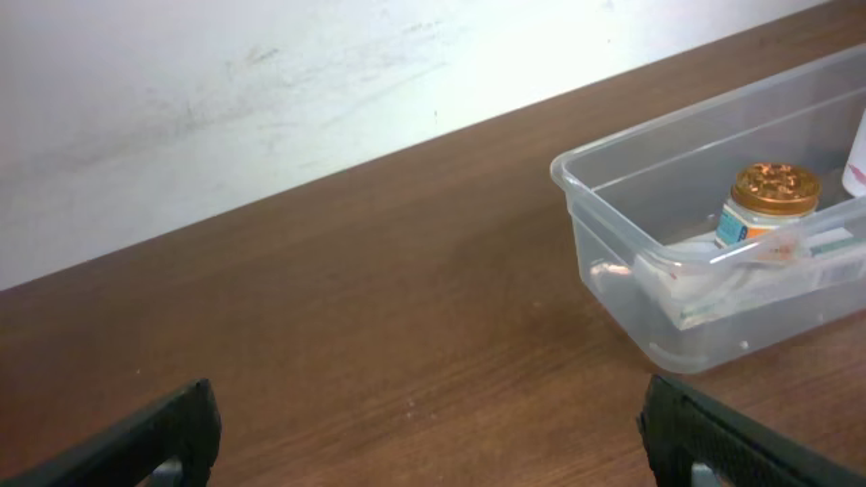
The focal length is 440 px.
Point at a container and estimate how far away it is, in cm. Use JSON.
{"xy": [644, 180], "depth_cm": 31.4}
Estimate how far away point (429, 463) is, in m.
0.252
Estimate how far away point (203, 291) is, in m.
0.458
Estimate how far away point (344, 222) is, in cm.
49.9
